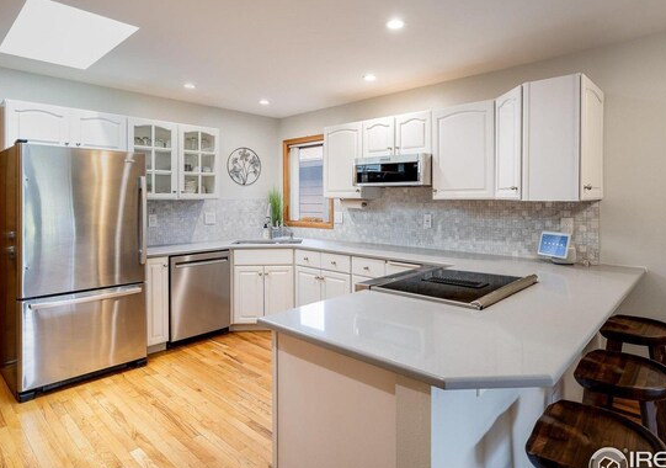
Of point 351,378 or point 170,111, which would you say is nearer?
point 351,378

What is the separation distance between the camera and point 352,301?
1.90 meters

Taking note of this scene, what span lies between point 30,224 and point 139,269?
79 centimetres

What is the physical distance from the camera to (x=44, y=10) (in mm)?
2618

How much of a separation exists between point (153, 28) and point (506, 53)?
2.36 metres

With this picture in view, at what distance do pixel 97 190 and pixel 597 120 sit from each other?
3.50 m

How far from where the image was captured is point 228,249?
4.29m

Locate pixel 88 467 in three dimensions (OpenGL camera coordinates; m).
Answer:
(-1.23, -1.17, -2.18)

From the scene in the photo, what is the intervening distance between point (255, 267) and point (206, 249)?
51 centimetres

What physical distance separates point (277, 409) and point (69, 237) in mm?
2289

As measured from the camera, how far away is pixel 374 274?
11.9ft

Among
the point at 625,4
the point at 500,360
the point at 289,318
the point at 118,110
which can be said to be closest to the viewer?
the point at 500,360

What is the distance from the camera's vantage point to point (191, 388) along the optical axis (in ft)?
10.2

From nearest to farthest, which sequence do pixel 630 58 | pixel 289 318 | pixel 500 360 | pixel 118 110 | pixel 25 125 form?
pixel 500 360
pixel 289 318
pixel 630 58
pixel 25 125
pixel 118 110

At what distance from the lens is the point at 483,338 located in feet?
4.57

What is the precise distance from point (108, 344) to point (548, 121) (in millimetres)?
3485

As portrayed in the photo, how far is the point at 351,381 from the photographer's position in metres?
1.39

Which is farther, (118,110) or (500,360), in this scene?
(118,110)

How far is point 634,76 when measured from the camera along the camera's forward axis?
279 cm

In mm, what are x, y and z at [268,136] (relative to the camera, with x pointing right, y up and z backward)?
(-781, 1195, -5388)

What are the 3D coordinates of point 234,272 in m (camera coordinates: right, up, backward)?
(-0.97, -0.39, -4.31)

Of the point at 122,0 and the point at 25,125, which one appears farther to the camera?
the point at 25,125

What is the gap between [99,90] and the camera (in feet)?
13.1
